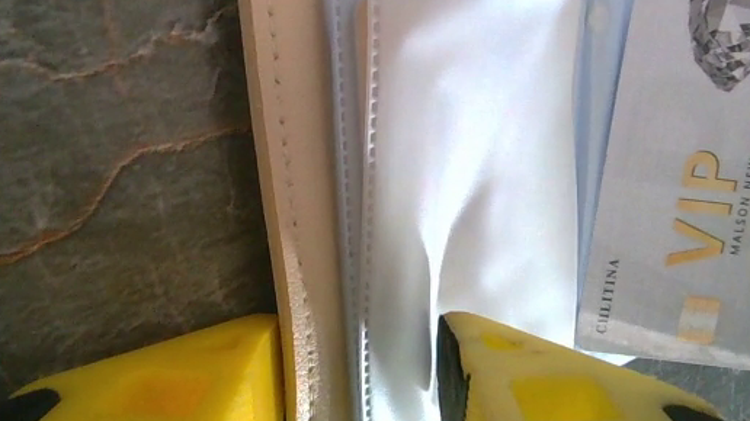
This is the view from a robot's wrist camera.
- Please indicate whether the robot's gripper is to the left or right of the pale credit card in the image.
= left
- would the gripper's fingertips end up short of the pale credit card after going 0.02 m forward? Reply YES or NO.
= YES
